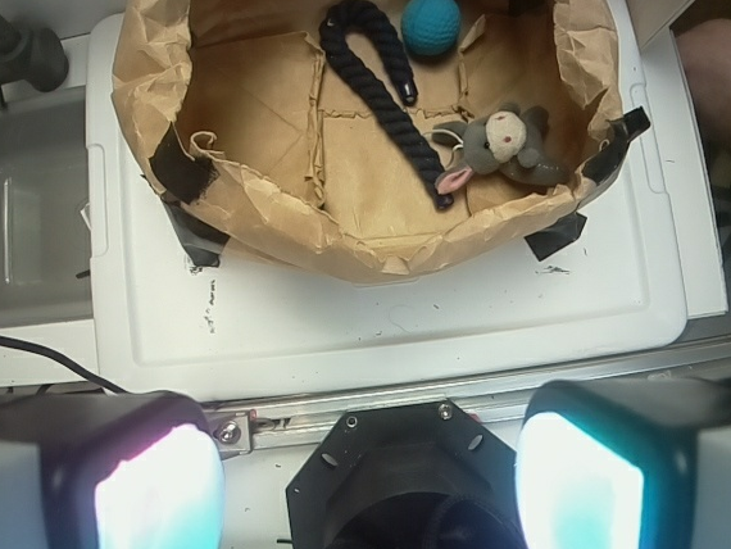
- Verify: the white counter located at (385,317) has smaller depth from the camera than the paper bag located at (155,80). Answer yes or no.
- No
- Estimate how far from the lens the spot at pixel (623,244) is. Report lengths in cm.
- 29.3 centimetres
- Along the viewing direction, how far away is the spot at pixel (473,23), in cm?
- 29.8 centimetres
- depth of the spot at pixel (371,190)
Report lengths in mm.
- 293 millimetres
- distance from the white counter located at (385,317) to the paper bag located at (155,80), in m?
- 0.190 metres
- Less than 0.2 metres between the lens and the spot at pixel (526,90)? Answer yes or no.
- No
